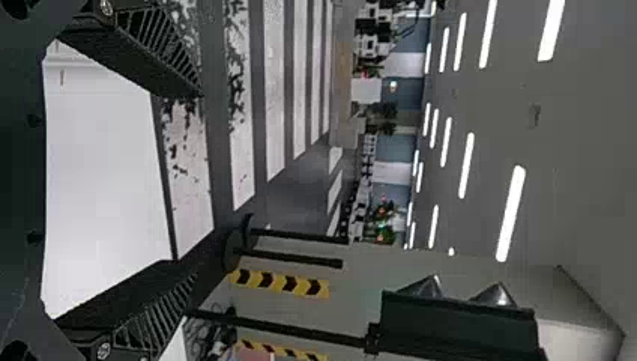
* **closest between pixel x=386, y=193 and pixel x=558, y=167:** Pixel x=558, y=167
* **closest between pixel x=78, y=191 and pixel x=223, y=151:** Pixel x=78, y=191
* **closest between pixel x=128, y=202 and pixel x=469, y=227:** Pixel x=128, y=202
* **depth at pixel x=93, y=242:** 0.43 m
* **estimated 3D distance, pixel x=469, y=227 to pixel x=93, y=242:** 5.94 m
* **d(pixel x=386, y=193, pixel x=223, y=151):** 13.02 m
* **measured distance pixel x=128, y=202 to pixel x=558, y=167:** 3.49 m
